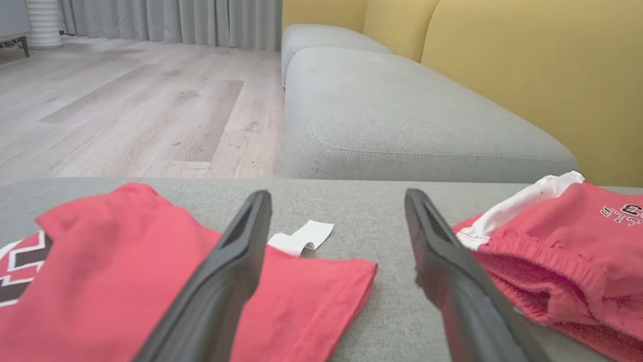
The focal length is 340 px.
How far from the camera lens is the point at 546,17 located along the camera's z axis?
79.5 cm

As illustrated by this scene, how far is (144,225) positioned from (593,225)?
1.191ft

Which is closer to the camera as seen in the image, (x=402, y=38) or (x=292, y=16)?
(x=402, y=38)

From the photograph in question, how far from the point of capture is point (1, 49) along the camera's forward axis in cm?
235.5

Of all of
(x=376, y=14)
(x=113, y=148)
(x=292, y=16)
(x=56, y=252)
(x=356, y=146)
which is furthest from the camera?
(x=292, y=16)

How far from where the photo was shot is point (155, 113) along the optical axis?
1.51 m

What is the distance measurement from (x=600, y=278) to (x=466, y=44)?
1.16m

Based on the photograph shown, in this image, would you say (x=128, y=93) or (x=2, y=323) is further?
(x=128, y=93)

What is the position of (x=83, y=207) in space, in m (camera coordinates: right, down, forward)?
(-0.141, 0.016, 0.203)

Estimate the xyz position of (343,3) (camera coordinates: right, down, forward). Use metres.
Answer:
(0.165, -1.353, 2.506)

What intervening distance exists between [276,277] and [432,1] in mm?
1597

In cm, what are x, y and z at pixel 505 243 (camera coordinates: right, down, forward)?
(11.6, 3.9, 20.7)

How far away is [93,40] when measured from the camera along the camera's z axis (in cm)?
291.3

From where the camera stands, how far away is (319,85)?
833 millimetres

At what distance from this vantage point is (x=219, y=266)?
75 mm

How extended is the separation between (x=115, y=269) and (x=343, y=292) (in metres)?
0.12

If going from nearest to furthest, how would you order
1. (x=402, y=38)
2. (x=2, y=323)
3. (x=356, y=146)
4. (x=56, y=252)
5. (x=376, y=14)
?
(x=2, y=323), (x=56, y=252), (x=356, y=146), (x=402, y=38), (x=376, y=14)

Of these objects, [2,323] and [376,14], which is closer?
[2,323]

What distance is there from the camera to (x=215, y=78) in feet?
7.10

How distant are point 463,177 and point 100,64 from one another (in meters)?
2.48

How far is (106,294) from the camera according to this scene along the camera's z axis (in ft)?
0.49

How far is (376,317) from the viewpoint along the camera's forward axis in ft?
0.66
